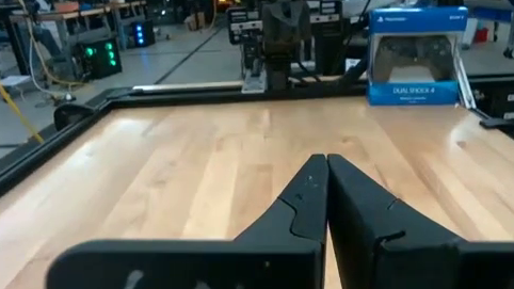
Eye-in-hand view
What does the blue box at column 415, row 33 measure across (centimetres)? Leave out the unit.
=> 17.1
What distance is the blue box at column 415, row 33 from the camera at (centimetres)? Leave out the unit.
=> 64.0
